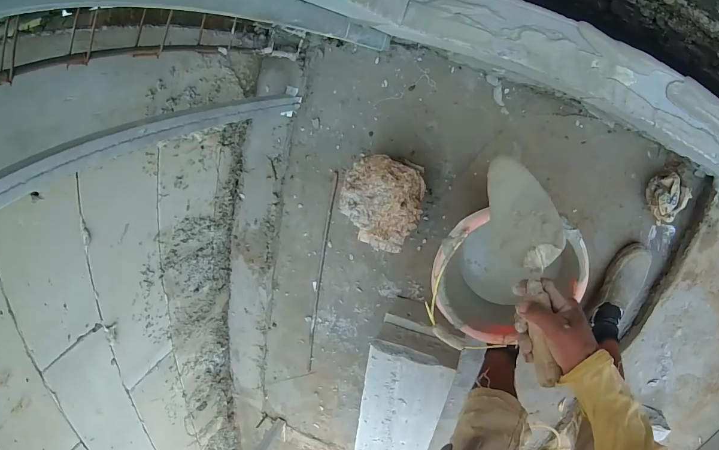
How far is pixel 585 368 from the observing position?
1.055 ft

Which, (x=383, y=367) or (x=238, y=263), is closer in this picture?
(x=383, y=367)

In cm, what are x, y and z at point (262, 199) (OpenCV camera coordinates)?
(-26.2, -7.0, 96.1)

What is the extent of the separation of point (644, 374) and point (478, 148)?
750 millimetres

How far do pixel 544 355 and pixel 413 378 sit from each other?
0.457 meters

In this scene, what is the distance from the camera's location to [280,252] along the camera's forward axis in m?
1.064

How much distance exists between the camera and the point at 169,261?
2.733 feet

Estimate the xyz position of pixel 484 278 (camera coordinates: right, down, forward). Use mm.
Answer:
(268, 114, 754)

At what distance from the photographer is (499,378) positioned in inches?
25.58

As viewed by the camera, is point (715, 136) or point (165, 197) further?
point (165, 197)

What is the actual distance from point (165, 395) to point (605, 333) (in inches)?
47.29

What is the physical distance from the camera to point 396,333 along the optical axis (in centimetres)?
80.6

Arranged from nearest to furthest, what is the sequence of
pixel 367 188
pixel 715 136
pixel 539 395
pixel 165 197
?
pixel 715 136, pixel 367 188, pixel 165 197, pixel 539 395

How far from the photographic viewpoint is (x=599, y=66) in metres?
0.407

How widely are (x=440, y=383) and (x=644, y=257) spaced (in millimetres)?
560

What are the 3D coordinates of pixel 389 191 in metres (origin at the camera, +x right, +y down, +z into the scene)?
(0.053, -0.059, 0.649)

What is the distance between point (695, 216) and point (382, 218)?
0.719 meters

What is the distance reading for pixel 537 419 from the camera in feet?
3.049

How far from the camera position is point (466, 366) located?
0.996 metres

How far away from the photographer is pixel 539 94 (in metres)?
0.663

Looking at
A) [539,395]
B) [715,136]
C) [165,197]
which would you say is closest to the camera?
[715,136]

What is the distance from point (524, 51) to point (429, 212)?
0.461 metres
